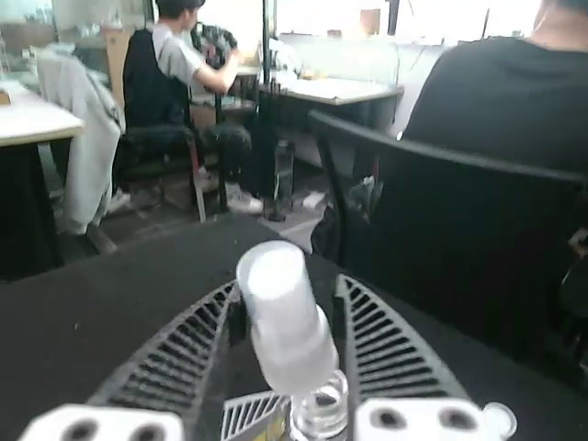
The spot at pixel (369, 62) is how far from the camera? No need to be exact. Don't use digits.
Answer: Eight feet
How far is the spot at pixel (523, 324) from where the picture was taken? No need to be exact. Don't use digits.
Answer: Two feet
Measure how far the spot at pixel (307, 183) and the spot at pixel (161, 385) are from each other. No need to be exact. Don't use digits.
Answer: Eight feet
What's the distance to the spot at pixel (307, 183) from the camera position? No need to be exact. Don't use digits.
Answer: Eight feet
